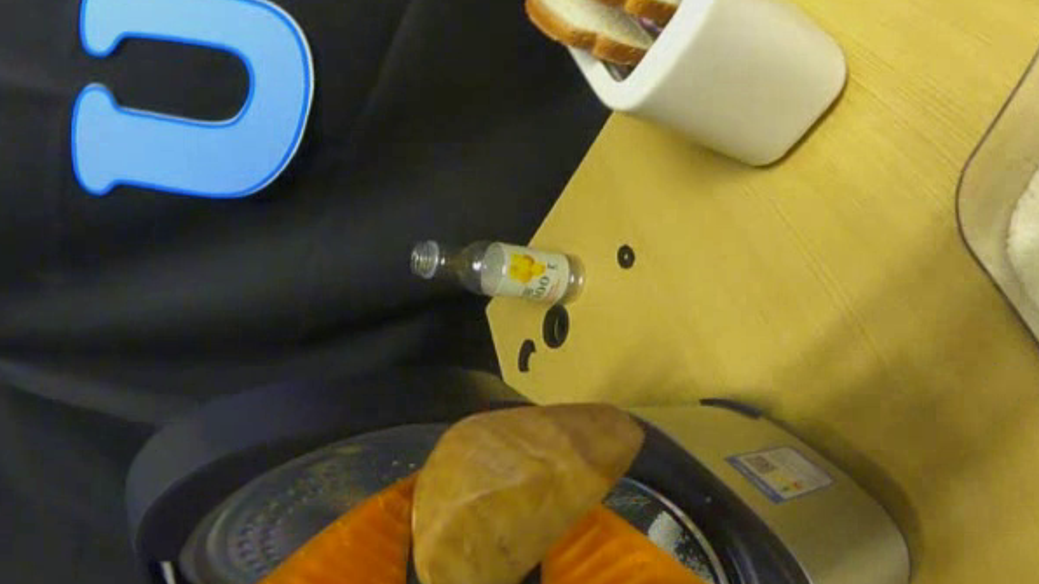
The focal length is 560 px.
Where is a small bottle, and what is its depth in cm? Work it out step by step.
Location: (488, 267)
Endpoints: (411, 257), (582, 281)
Size in the image = √((582 - 411)² + (281 - 257)²) = 173 px
Physical size ≈ 19.0 cm
Distance = focal length · physical size / size in the image = 560 · 19.0 / 173 = 61.5 cm
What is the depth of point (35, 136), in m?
0.56
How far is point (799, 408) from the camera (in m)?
0.33
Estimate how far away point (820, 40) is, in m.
0.30
